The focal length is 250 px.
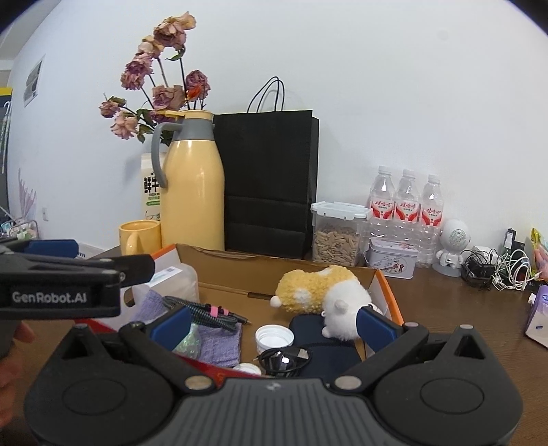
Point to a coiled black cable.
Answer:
(284, 360)

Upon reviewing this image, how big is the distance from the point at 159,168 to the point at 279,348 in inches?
14.57

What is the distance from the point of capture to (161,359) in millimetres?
64

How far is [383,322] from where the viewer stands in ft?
0.340

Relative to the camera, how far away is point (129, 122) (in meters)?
0.487

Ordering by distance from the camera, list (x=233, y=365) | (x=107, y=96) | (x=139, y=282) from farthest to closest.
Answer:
(x=107, y=96) → (x=233, y=365) → (x=139, y=282)

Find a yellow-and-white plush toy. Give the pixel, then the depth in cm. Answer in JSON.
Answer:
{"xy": [322, 294], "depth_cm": 28.9}

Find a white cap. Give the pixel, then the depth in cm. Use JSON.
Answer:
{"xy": [274, 337], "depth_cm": 25.7}

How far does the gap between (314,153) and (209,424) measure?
1.755 ft

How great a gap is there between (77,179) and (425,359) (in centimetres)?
133.8

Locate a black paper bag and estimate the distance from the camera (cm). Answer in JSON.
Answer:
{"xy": [270, 181], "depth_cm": 54.2}

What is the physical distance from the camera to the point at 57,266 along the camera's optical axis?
85 mm

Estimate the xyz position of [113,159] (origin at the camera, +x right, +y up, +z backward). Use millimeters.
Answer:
(-622, 341, -801)

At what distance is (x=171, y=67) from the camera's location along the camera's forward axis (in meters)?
0.627

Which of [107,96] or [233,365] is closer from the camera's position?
[233,365]

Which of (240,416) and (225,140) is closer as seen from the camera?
(240,416)

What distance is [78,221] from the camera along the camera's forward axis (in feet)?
3.192

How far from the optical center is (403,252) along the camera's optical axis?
47.4cm

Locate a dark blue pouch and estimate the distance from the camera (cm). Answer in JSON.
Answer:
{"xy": [328, 357], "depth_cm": 22.7}

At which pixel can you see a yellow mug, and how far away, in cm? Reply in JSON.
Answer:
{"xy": [138, 236], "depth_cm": 44.9}

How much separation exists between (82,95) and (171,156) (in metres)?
0.940

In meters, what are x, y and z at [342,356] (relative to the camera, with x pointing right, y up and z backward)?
(0.067, -0.107, -0.228)

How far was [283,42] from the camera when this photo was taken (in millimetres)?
519
